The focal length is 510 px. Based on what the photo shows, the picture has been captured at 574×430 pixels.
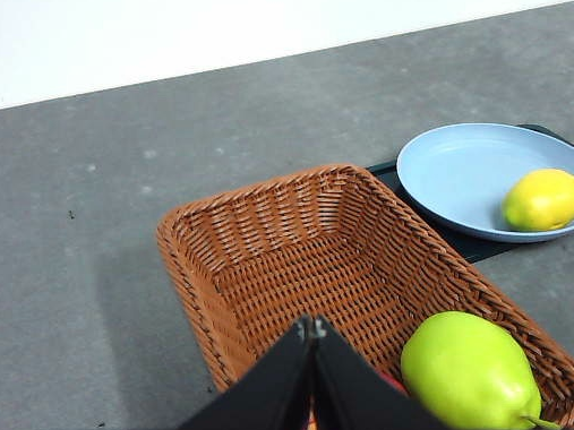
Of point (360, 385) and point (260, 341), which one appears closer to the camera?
point (360, 385)

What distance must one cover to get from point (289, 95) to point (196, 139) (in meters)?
0.159

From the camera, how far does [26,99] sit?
71.6cm

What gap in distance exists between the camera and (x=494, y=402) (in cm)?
26.7

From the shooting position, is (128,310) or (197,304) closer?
(197,304)

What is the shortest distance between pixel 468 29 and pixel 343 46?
22.8 centimetres

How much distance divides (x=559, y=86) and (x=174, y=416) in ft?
2.198

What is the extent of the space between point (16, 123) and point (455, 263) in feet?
1.889

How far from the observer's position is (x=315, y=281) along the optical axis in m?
0.432

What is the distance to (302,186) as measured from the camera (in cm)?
46.4

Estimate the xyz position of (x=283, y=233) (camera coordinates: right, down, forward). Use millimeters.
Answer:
(-3, 17, 468)

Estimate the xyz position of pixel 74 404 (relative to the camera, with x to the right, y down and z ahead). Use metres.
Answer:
(-0.148, 0.132, 0.363)

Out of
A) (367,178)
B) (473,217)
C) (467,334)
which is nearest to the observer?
(467,334)

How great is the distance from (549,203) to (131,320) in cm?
36.4

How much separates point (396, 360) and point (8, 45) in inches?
24.08

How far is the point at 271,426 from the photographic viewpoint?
0.079 meters

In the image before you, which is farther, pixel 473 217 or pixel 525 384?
pixel 473 217

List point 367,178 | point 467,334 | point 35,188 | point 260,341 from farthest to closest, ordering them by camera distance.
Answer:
point 35,188 > point 367,178 > point 260,341 > point 467,334

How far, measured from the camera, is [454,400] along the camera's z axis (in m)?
0.276

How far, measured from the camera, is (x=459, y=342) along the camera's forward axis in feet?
0.964

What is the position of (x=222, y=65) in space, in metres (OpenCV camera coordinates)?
(-0.098, -0.228, 0.796)

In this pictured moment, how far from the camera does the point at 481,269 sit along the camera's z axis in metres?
0.448

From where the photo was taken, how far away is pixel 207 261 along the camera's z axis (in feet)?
1.442
